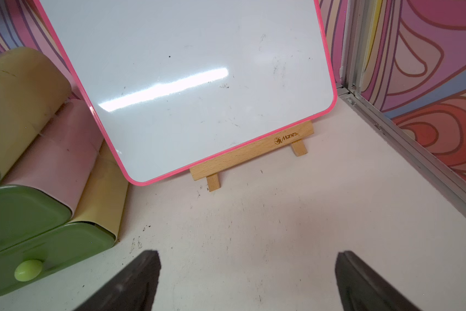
Lining the jaws up with the whiteboard at [196, 72] requires a translation of 8 centimeters left and 7 centimeters up.
The remaining forward travel before the fingers are even with the wooden easel at [291, 136] is 21 centimeters.
Centering the tool tip on the wooden easel at [291, 136] calls for a sideways translation of 6 centimeters right.
In the left-right direction, the pulled-out bottom green plastic drawer at [72, 242] is displaced from the claw by 25 centimeters left.
